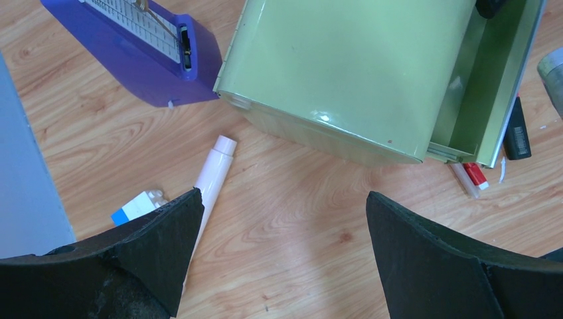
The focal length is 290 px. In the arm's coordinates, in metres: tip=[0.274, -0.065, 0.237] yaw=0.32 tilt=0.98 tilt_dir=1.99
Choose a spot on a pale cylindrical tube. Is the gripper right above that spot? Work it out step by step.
Pale cylindrical tube: at (468, 187)
Going straight down, the gripper lands at: (307, 190)
Error right in the image ≈ 0.196 m
Error up in the image ≈ 0.006 m
Image right, in the arm's axes = (cos(yaw), sin(yaw)) = (cos(0.32), sin(0.32)) = (0.949, 0.315)
Image up, in the arm's axes = (-sin(yaw), cos(yaw)) = (-0.315, 0.949)
Move = error right × image right + error up × image up = 0.196 × (0.949, 0.315) + 0.006 × (-0.315, 0.949) = (0.184, 0.067) m
New position = tip + move = (0.274, -0.065) + (0.184, 0.067) = (0.458, 0.002) m
Distance to move = √(0.184² + 0.067²) = 0.196 m
Lined up (within 0.02 m)? 0.196 ≥ 0.02, so no
